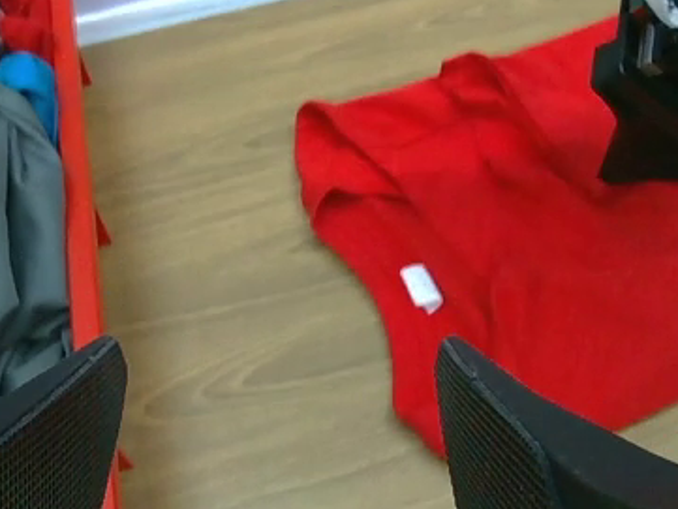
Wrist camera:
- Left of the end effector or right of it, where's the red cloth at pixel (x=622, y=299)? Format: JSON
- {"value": "right"}
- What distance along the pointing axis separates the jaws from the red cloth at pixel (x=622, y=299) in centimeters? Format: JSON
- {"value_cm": 16.9}
